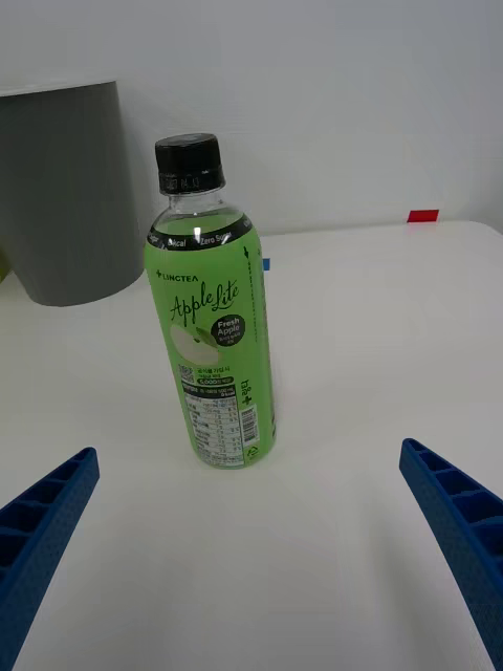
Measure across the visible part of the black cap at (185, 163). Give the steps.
Physical span ~ 2.9 cm
Endpoints: (158, 167), (220, 159)
Span in pixels = sqrt((220 - 158)**2 + (167 - 159)**2) = 63 px
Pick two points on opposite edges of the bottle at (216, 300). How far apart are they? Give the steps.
Physical span ~ 5.8 cm
Endpoints: (156, 308), (264, 294)
Span in pixels = sqrt((264 - 156)**2 + (308 - 294)**2) = 109 px
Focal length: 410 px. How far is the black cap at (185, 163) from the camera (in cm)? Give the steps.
Distance = focal length * physical span / span in pixels = 410 * 2.9 / 63 = 18.9 cm
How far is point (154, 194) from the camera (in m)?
0.60
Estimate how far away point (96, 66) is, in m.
0.50
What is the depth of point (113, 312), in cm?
47.3
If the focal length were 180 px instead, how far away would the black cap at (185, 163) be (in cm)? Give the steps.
Distance = focal length * physical span / span in pixels = 180 * 2.9 / 63 = 8.3 cm
